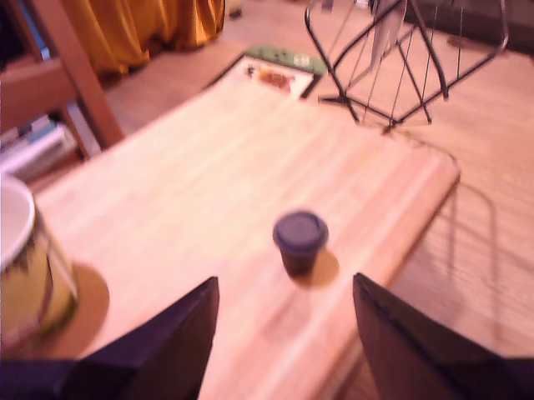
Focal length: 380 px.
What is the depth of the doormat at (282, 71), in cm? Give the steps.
True span ≈ 43.7 cm
Endpoints: (230, 64), (320, 77)
Span in pixels = √((320 - 230)² + (77 - 64)²) = 91 px
Depth = focal length × true span / span in pixels = 380 × 43.7 / 91 = 182.5 cm
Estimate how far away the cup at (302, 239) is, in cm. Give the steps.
True span ≈ 3.7 cm
Endpoints: (292, 212), (312, 265)
Span in pixels = √((312 - 292)² + (265 - 212)²) = 57 px
Depth = focal length × true span / span in pixels = 380 × 3.7 / 57 = 24.7 cm
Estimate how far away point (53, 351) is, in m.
0.23
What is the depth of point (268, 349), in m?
0.23
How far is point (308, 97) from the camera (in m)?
1.63
